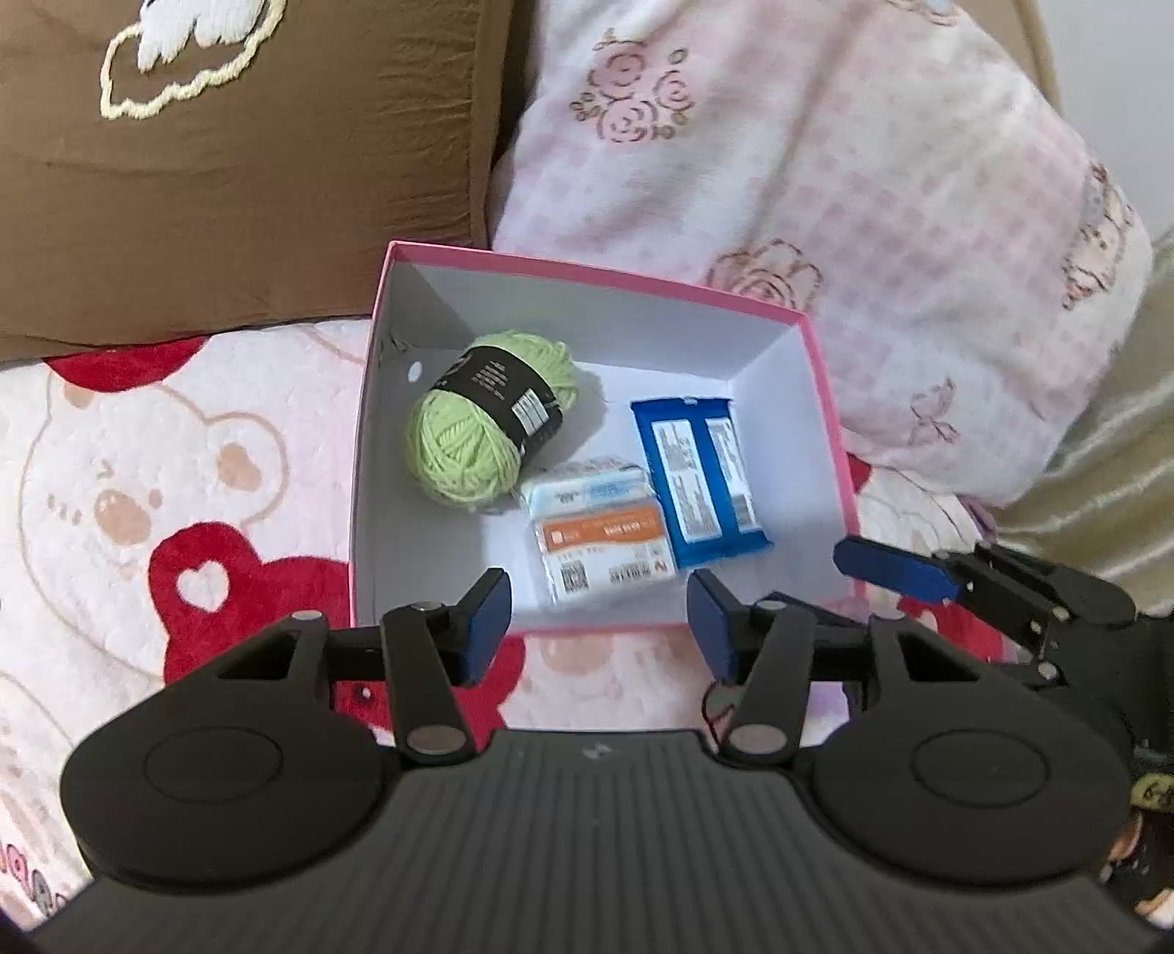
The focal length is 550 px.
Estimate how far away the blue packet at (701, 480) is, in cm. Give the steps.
True size ≈ 12.4 cm
Edge pixels: (677, 397), (724, 557)
Size in pixels = √((724 − 677)² + (557 − 397)²) = 167 px
Distance from the camera = focal length × true size ÷ size in pixels = 550 × 12.4 ÷ 167 = 40.8 cm
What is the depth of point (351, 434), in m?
0.33
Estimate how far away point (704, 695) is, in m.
0.35
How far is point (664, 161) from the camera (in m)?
0.30
